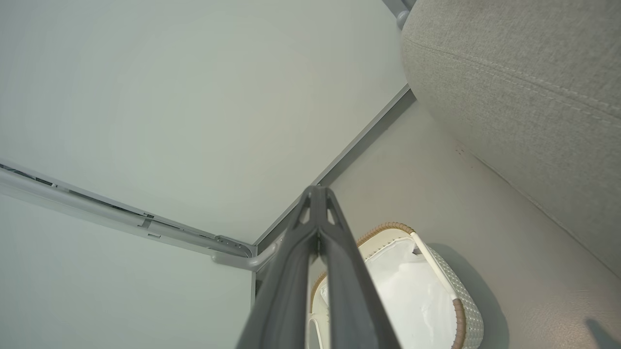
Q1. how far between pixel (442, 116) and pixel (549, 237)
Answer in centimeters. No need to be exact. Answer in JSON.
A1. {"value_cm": 28}

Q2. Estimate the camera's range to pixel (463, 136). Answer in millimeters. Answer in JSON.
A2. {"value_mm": 350}

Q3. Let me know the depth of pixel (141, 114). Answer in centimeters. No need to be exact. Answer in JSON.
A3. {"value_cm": 66}

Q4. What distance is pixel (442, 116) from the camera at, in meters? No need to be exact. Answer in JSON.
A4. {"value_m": 0.37}

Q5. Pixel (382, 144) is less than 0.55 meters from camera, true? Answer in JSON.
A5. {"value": false}

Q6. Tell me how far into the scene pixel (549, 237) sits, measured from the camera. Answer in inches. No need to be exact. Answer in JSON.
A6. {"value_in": 15}

